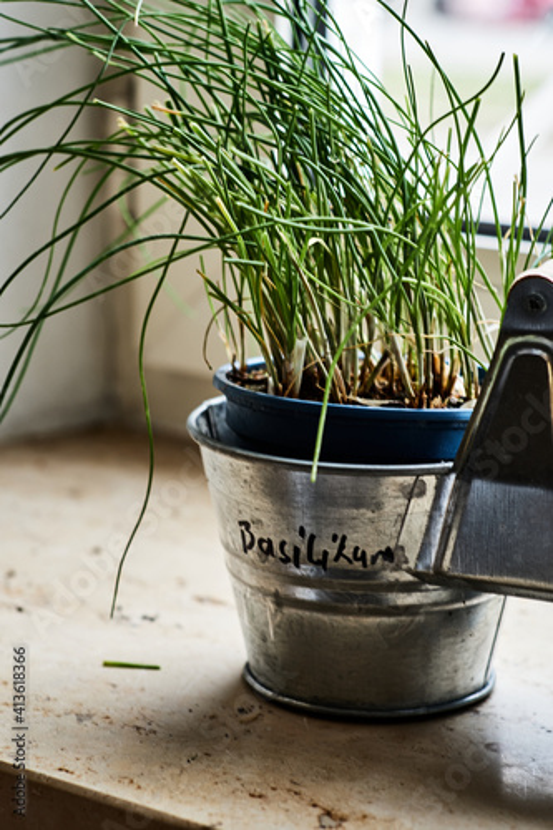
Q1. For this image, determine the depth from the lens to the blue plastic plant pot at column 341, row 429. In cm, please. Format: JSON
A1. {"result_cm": 74.8}

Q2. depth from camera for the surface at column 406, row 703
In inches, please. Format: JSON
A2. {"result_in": 30.9}

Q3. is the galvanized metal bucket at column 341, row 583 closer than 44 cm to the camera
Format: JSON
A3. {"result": false}

